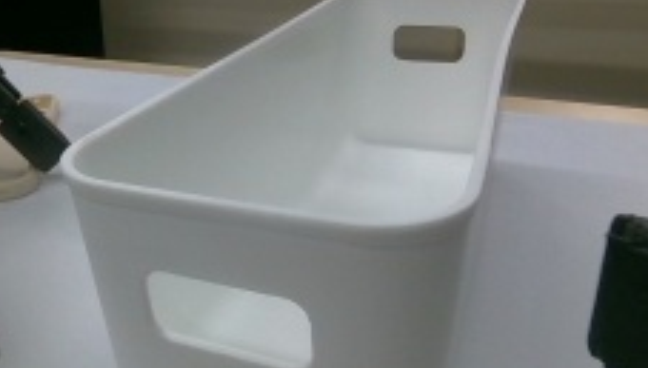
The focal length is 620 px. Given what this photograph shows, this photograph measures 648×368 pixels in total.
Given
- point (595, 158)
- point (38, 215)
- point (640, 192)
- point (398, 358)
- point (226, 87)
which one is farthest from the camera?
point (595, 158)

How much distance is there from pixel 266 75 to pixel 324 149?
0.107 m

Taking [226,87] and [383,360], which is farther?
[226,87]

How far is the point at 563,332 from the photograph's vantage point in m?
0.249

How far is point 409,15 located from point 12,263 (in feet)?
0.831

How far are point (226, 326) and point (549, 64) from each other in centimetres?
142.1

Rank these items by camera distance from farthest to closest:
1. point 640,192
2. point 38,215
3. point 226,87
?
point 640,192, point 38,215, point 226,87

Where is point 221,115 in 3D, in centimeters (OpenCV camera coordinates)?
(-3.8, -2.5, 22.4)

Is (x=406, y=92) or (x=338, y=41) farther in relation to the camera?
(x=406, y=92)

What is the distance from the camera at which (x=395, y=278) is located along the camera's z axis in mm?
123

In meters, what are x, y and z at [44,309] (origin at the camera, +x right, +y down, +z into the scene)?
(-0.117, 0.053, 0.245)

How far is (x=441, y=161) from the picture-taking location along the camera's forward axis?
1.234ft

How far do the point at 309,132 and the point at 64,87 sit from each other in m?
0.301

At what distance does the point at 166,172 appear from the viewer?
0.194 m

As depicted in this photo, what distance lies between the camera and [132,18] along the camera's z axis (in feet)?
5.800

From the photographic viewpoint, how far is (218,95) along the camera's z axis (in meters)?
0.220

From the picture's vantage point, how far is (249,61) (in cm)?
24.2

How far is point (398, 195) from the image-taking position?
34.0cm

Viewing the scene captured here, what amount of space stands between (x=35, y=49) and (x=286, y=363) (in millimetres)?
1607

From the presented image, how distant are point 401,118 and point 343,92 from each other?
40 millimetres

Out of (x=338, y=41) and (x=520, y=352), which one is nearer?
(x=520, y=352)

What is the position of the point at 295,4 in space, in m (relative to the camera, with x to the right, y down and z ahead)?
(-0.078, -0.461, 1.601)

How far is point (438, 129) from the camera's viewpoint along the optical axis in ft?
1.269
